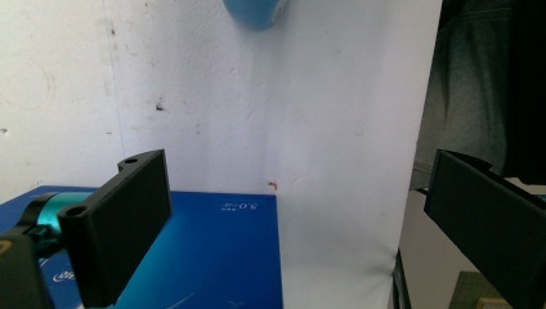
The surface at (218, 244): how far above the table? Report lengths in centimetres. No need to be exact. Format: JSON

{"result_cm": 9}

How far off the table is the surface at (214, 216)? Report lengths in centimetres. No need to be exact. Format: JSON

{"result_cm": 5}

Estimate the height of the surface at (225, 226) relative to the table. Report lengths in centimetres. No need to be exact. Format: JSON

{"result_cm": 6}

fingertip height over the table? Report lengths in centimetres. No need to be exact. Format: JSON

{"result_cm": 16}

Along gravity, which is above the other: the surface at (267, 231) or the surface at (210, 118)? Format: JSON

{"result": "surface at (267, 231)"}

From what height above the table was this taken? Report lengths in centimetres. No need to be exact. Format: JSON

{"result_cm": 27}

